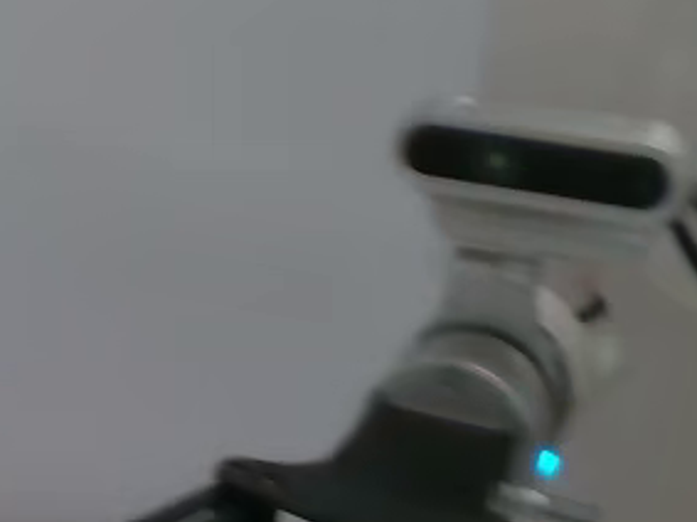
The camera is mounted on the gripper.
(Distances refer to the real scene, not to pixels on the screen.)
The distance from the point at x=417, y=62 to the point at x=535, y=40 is 31.7cm.
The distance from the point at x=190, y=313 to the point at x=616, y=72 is 46.5cm.
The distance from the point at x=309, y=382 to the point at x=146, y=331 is 10.3cm.
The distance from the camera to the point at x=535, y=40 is 119.7cm.
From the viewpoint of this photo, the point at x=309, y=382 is 90.7cm away.
